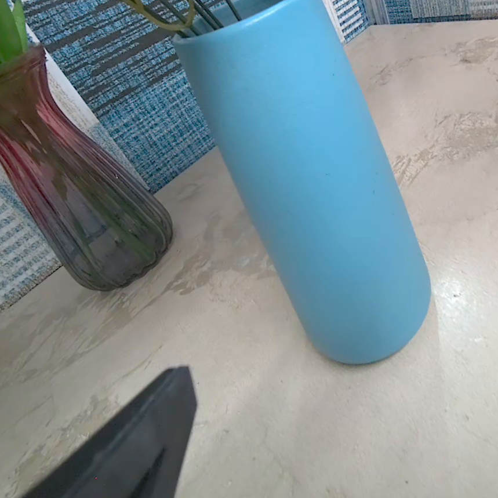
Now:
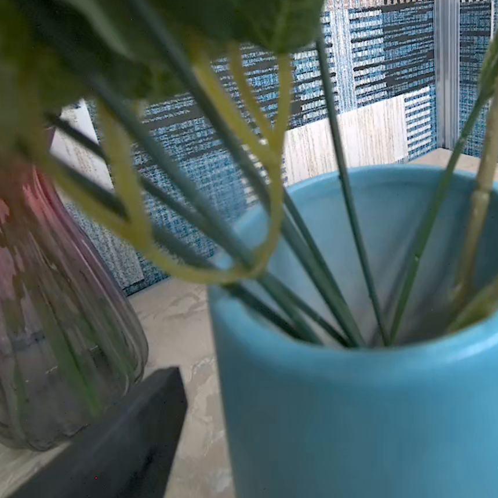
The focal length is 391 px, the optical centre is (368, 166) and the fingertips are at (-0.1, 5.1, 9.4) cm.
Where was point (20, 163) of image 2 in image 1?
[34, 93]
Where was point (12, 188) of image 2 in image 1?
[35, 113]
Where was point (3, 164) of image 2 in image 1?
[23, 95]
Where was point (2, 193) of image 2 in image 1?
[29, 117]
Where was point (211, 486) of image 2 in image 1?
[239, 265]
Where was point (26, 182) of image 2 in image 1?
[43, 108]
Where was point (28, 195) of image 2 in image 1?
[47, 117]
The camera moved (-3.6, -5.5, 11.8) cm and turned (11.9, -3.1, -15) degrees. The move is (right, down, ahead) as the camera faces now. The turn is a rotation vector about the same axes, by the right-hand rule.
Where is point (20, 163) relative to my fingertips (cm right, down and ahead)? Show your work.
Match in image 1: (34, 93)
Lens distortion: small
Corrected for the turn = (34, 93) rotated by (-11.9, 3.1, 15) degrees = (97, 101)
Shift in x = 97 - 20 = 77 px
Pixels from centre = 97 - 368 = -271 px
Depth = (focal length * move right - pixels from centre * move ahead) / shift = (391 * (-3.6) - (-271) * 11.8) / 77 = (-1407.6 - (-3197.8)) / 77 = 1790.2 / 77 = 23.2 cm
Right of the camera = (x - centre x) * depth / focal length = (20 - 368) * 23.2 / 391 = -20.6 cm
Down from the camera = (y - centre y) * depth / focal length = (163 - 166) * 23.2 / 391 = -0.2 cm
From the fingertips = (right, down, depth) - fingertips = (-20.6, -0.2, 23.2) - (-0.1, 5.1, 9.4) = (-20.5, -5.3, 13.8) cm
Would closing now pinch that exact spot? no
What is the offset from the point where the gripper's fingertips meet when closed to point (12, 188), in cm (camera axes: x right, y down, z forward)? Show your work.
Match in image 1: (35, 113)
Lens distortion: small
Corrected for the turn = (35, 113) rotated by (-11.9, 3.1, 15) degrees = (91, 118)
Shift in x = 91 - 12 = 79 px
Pixels from centre = 91 - 368 = -277 px
Depth = (focal length * move right - pixels from centre * move ahead) / shift = (391 * (-3.6) - (-277) * 11.8) / 79 = (-1407.6 - (-3268.6)) / 79 = 1861 / 79 = 23.6 cm
Right of the camera = (x - centre x) * depth / focal length = (12 - 368) * 23.6 / 391 = -21.5 cm
Down from the camera = (y - centre y) * depth / focal length = (188 - 166) * 23.6 / 391 = 1.3 cm
From the fingertips = (right, down, depth) - fingertips = (-21.5, 1.3, 23.6) - (-0.1, 5.1, 9.4) = (-21.4, -3.8, 14.2) cm
Would closing now pinch that exact spot? no
